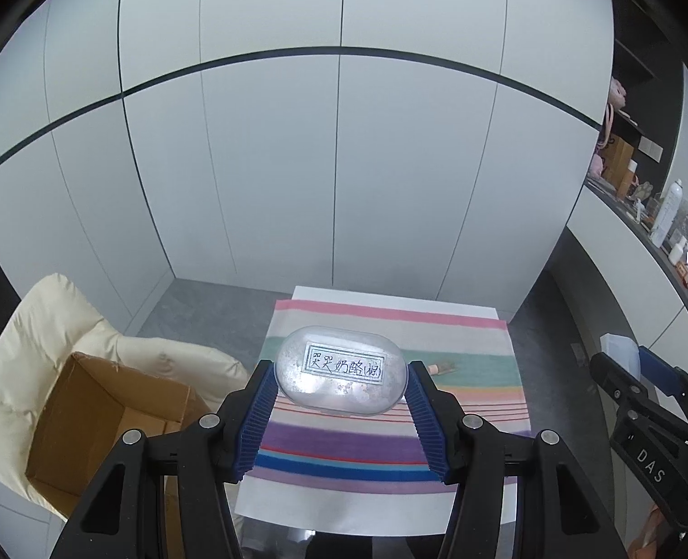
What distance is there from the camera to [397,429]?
449 millimetres

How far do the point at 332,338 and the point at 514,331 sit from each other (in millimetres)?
1401

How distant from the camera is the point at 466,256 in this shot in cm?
103.0

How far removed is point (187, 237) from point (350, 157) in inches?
33.15

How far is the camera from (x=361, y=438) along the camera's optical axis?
1.428 ft

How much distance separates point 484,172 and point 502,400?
2.288 feet

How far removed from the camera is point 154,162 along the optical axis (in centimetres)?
90.7

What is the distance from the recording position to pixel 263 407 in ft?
0.311

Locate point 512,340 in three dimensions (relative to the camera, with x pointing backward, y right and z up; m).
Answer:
(-1.165, 0.823, -0.282)

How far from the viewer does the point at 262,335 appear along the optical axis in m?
1.142

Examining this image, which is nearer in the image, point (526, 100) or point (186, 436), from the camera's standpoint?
point (186, 436)

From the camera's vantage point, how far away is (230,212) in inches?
41.17

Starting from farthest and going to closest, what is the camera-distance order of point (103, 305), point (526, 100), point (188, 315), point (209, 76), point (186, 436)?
point (188, 315), point (103, 305), point (209, 76), point (526, 100), point (186, 436)

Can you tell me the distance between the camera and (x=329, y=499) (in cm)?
35.1

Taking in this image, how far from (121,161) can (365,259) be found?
1.139m

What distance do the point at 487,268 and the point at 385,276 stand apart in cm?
43.6

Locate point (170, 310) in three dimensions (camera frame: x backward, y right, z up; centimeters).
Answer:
(-120.1, -86.6, -14.1)

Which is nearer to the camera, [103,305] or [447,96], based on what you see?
[447,96]

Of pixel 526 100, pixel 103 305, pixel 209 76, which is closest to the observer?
pixel 526 100

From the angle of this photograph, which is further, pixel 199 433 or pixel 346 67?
pixel 346 67

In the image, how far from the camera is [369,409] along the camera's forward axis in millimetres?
110

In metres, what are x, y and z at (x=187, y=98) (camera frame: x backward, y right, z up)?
(-0.723, -0.545, 0.655)

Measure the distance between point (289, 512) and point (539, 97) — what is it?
1212 mm
